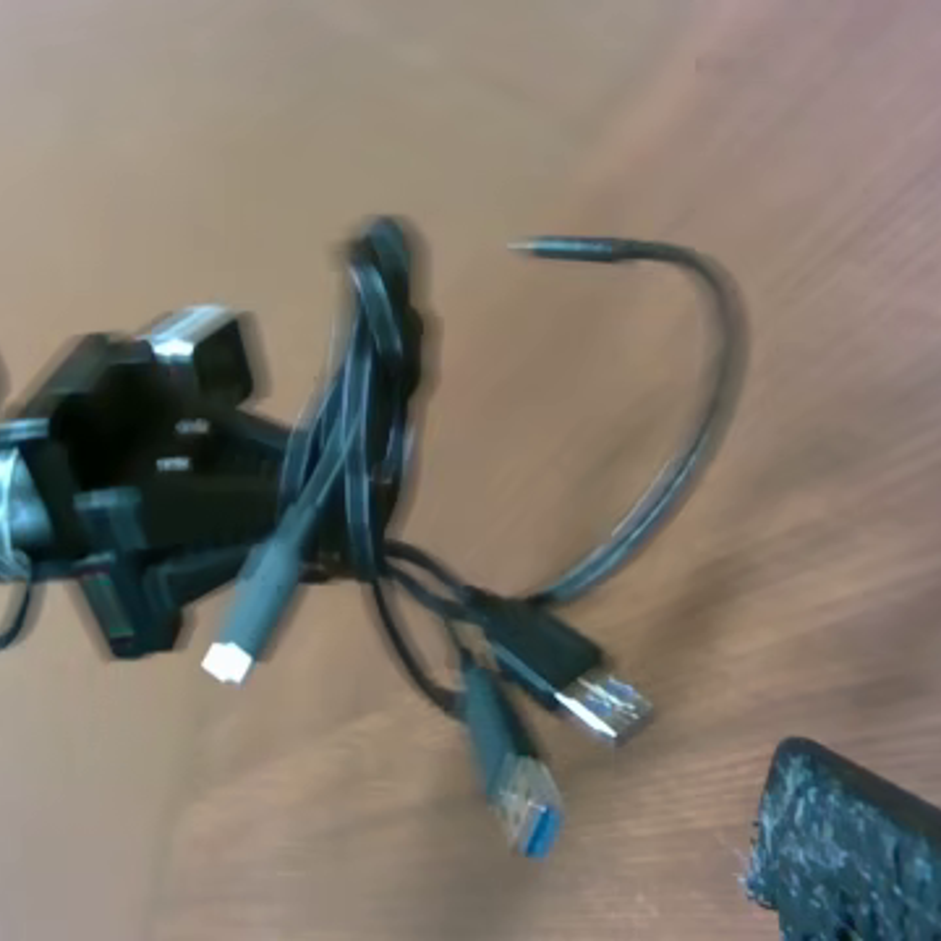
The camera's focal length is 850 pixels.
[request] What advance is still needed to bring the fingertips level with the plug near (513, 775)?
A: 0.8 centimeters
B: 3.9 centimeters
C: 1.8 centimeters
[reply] B
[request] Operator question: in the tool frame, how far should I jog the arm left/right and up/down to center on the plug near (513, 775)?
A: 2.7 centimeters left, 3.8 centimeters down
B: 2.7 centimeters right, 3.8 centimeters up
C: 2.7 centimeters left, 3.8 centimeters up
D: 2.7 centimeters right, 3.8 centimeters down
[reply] D
